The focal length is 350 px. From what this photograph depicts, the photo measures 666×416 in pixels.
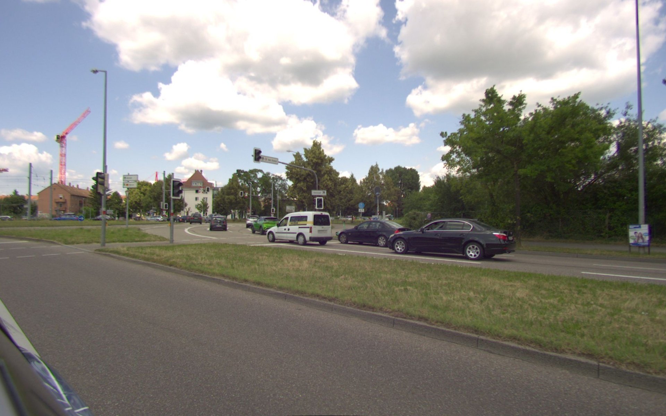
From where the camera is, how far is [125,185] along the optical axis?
31.9m

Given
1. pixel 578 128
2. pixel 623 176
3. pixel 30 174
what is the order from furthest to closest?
1. pixel 30 174
2. pixel 623 176
3. pixel 578 128

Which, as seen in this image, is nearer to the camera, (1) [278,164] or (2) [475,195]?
(2) [475,195]

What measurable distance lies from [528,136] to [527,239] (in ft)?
20.5

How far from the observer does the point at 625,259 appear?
13346 millimetres

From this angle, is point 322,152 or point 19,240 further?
point 322,152

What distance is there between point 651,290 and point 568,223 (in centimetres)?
1717

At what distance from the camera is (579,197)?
20.4 meters

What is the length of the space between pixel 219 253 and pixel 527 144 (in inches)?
616

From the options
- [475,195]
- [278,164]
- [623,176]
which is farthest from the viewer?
[278,164]

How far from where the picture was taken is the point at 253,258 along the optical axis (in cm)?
1044

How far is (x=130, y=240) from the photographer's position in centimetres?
1899

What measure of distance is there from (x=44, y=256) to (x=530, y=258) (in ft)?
59.5

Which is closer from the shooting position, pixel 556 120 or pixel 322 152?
pixel 556 120

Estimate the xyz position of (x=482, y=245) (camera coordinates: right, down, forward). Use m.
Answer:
(5.38, 1.30, 12.05)

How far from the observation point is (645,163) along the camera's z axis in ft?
58.1

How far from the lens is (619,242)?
1841cm

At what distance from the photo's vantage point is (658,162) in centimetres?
1765

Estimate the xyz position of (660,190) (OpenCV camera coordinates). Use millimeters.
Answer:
(16191, -755, 16839)

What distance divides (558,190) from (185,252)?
2040cm

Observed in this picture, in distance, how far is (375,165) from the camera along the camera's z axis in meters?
52.4

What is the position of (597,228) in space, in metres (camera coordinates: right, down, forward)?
(14.93, 1.17, 19.13)

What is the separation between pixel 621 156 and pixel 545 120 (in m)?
8.89
